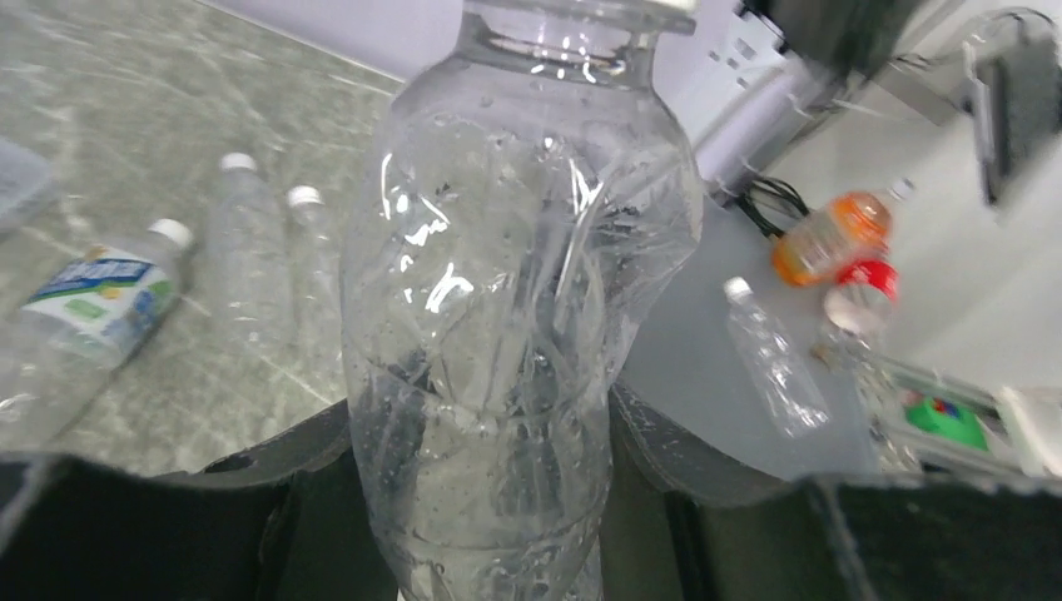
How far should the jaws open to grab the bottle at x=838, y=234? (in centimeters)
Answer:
I'd put it at 8.6cm.
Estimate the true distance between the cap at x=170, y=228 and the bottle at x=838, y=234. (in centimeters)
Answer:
The distance is about 80.8cm.
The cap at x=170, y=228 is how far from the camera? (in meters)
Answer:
Estimated at 0.513m.
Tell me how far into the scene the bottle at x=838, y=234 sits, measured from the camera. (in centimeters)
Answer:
Around 74.7cm.
